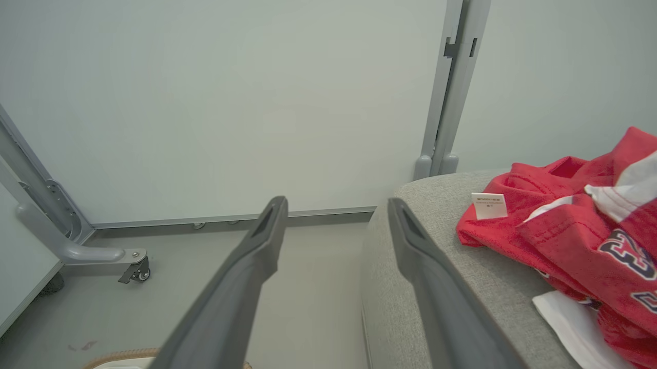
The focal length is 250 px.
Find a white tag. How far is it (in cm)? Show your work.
Location: (488, 205)
Edges: (488, 193), (490, 218)
Apparent span = sqrt((490 - 488)**2 + (218 - 193)**2) = 25 px
True span ~ 2.3 cm
Distance = focal length * true span / apparent span = 250 * 2.3 / 25 = 23.0 cm
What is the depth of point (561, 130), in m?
0.61
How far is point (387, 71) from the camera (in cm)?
52.0
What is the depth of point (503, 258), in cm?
23.3
